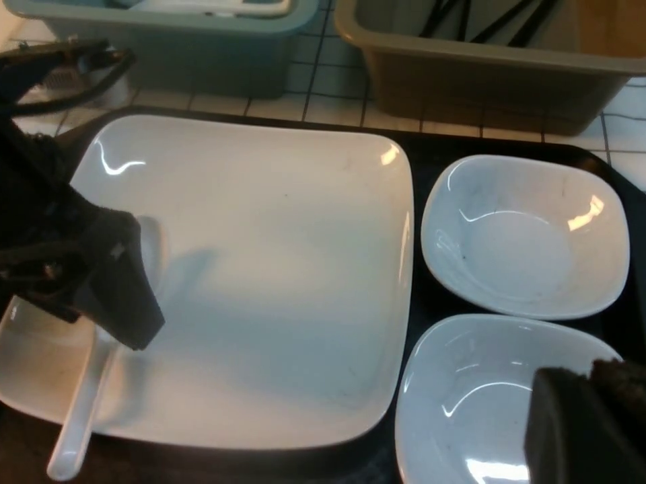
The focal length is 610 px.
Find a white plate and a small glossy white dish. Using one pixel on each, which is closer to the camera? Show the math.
White plate: at (264, 372), depth ≈ 37.2 cm
Small glossy white dish: at (524, 224), depth ≈ 43.6 cm
Comparison: 37.2 < 43.6
Closer: white plate
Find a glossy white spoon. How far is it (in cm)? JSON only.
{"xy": [73, 442], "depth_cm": 33.5}
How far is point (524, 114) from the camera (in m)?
0.47
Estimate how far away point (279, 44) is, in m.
0.45
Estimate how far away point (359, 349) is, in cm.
38.1
